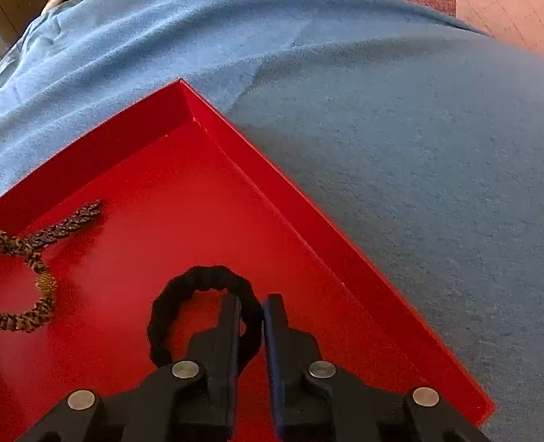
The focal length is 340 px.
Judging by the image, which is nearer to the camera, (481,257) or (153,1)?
(481,257)

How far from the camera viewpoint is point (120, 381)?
0.13m

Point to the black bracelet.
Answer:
[199, 277]

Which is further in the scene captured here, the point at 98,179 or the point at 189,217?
the point at 98,179

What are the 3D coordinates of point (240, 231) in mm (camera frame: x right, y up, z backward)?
(-16, -5, -170)

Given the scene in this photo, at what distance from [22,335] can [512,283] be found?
268 mm

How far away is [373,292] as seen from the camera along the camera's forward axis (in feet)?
0.41

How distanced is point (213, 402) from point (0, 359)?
6.68 inches

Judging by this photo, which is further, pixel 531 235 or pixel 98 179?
pixel 98 179

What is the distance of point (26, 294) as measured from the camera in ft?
0.53

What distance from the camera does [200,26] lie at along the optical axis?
0.904 ft

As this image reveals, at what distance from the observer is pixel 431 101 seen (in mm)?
209

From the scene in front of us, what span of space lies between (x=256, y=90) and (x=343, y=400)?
218 millimetres

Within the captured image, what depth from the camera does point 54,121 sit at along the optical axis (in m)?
0.23

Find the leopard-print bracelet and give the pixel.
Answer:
[6,320]

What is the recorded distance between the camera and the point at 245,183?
18.6cm

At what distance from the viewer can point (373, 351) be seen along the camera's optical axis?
130mm

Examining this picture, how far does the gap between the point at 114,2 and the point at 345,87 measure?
34.9 centimetres

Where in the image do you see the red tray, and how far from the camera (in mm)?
[341,244], 127 mm

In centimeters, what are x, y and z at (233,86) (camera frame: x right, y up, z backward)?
(-2.8, 10.1, -23.7)
